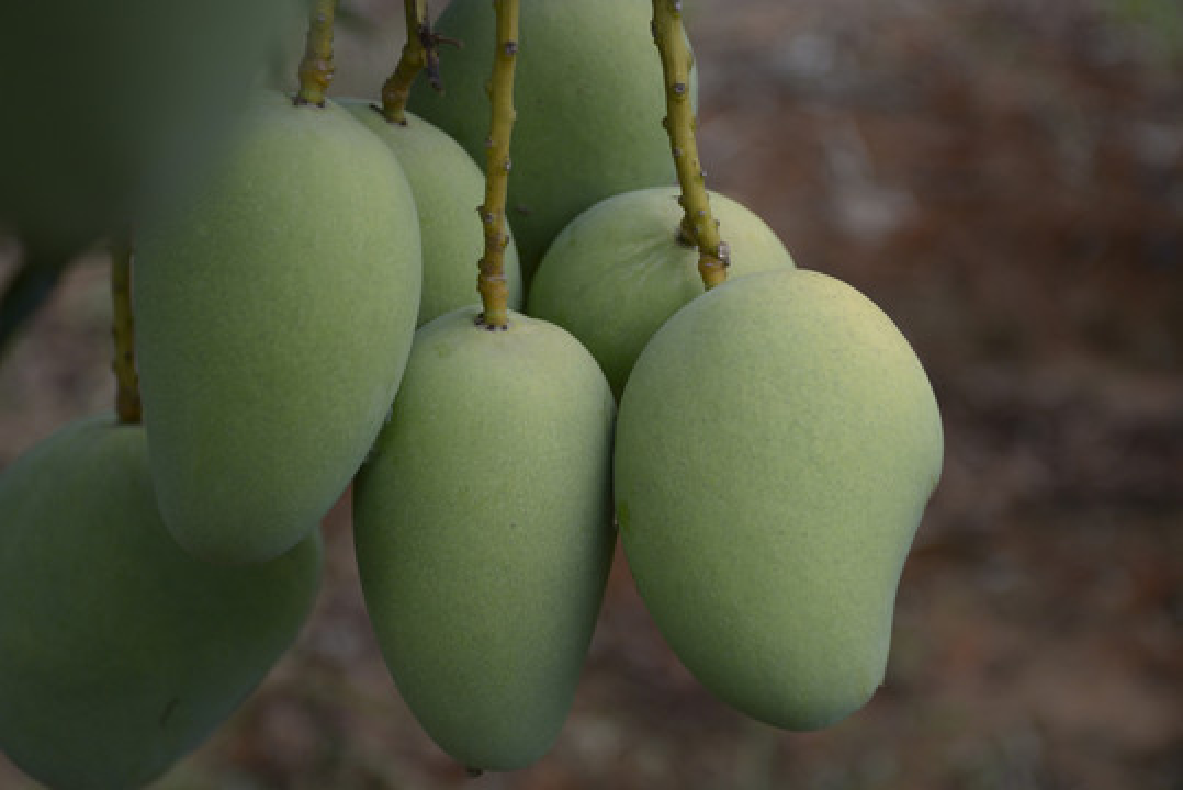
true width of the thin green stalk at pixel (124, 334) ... 0.6 centimetres.
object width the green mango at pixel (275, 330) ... 6.3 centimetres.
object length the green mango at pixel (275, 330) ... 10.4 centimetres.
